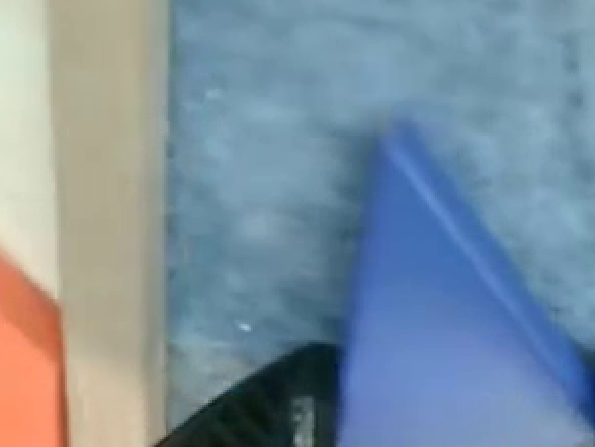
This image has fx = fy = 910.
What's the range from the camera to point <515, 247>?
10.7 centimetres

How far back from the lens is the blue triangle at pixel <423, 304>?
10.2 centimetres

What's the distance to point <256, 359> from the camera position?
12.2 centimetres

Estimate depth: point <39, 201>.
11.2 centimetres

